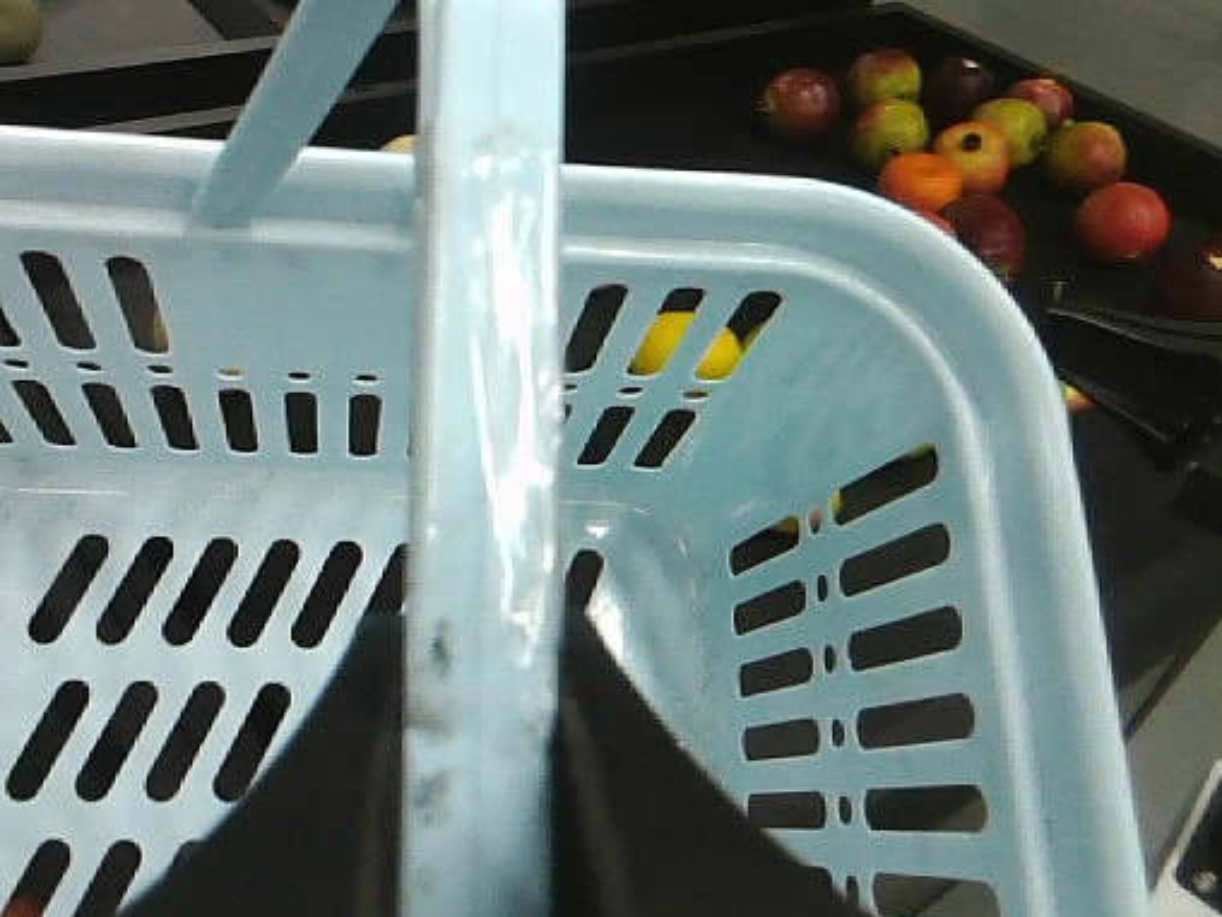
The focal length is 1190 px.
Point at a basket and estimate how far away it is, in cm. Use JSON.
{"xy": [92, 448], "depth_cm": 33.3}
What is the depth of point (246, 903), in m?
0.07
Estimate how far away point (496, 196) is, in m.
0.11
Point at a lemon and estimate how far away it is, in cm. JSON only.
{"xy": [653, 364], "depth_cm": 29.3}
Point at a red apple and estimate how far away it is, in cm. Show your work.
Location: (1122, 220)
Edges: (1123, 181), (1123, 261)
Apparent size = 261 - 181 = 80 px
Physical size: about 7.6 cm
Depth = focal length * physical size / apparent size = 1190 * 7.6 / 80 = 113.0 cm
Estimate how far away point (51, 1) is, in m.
1.29
